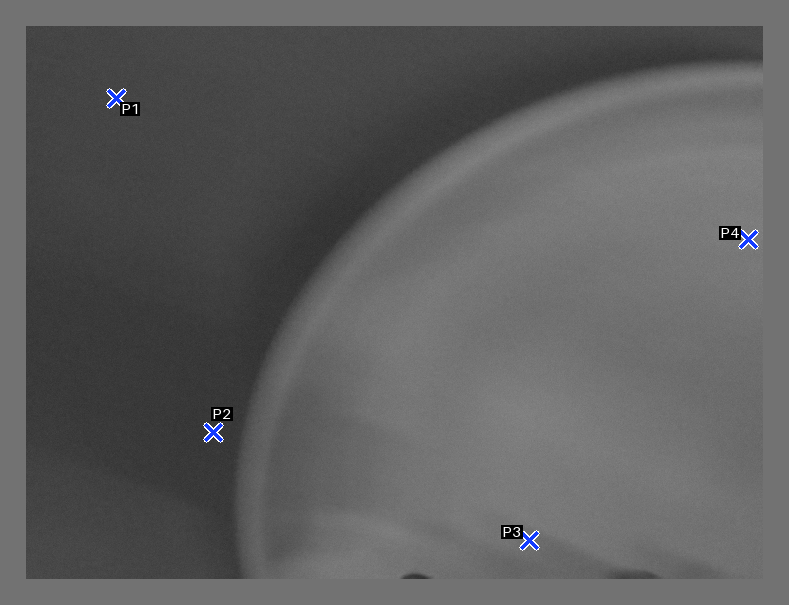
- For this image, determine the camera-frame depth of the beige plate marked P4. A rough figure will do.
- about 0.17 m
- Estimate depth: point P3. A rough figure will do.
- about 0.20 m
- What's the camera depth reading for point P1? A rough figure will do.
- about 0.19 m
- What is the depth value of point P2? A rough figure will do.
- about 0.21 m
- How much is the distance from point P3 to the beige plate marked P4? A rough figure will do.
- about 0.08 m
